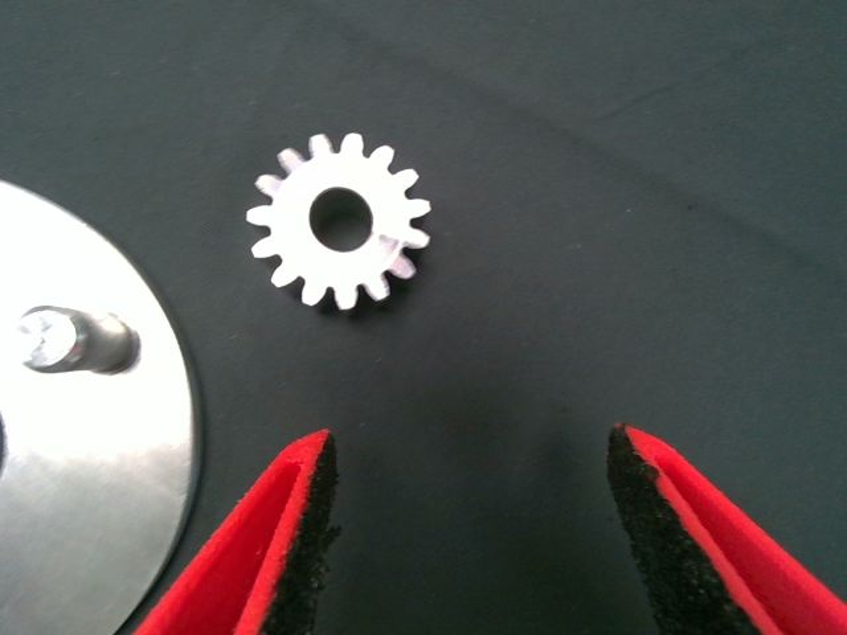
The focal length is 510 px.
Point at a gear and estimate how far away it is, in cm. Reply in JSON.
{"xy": [324, 267], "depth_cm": 11.5}
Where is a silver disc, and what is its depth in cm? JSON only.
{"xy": [98, 462], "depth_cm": 12.2}
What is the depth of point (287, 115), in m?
0.140
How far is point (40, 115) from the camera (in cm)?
13.1
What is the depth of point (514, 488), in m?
0.143
